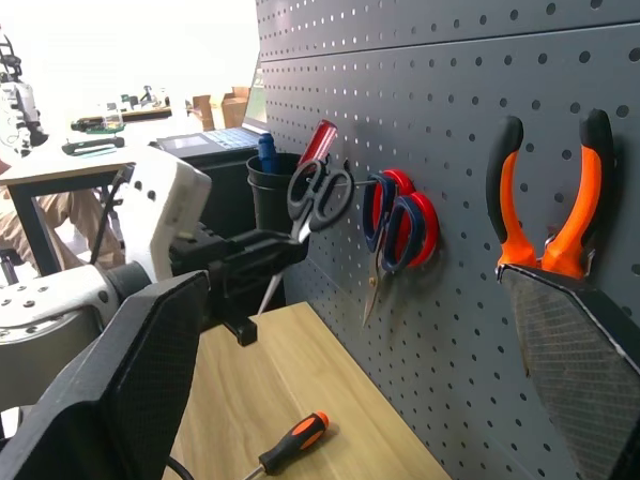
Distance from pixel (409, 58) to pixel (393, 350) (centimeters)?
~29.1 cm
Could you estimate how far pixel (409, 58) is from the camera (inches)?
About 12.8 in.
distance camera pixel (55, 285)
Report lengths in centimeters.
About 23.1 cm.
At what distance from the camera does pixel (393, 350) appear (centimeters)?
45.6 cm from the camera.
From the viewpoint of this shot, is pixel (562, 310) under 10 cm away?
yes
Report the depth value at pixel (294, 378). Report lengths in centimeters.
It's about 54.2 cm away.
